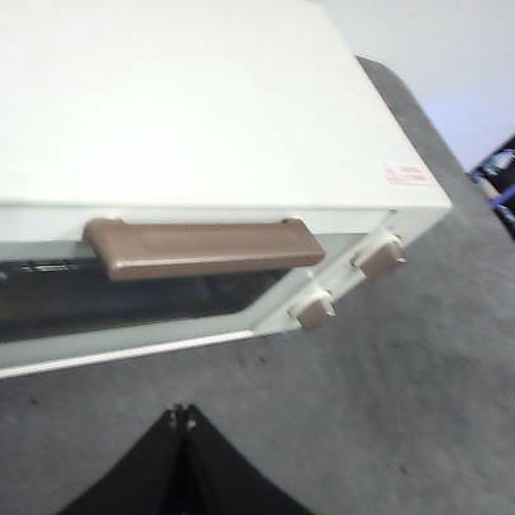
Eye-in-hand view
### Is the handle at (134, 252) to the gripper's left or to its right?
left

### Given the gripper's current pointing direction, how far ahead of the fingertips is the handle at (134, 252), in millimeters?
approximately 126 millimeters

